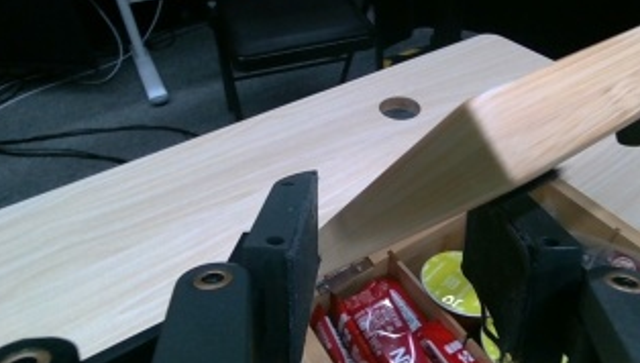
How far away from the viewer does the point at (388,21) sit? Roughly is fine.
about 158 centimeters
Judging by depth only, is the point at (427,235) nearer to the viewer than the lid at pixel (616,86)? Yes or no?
no
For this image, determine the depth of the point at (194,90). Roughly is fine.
about 180 centimeters
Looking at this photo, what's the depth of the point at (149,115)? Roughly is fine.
about 169 centimeters
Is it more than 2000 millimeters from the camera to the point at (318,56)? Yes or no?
no
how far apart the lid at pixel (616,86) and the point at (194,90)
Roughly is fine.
about 183 centimeters
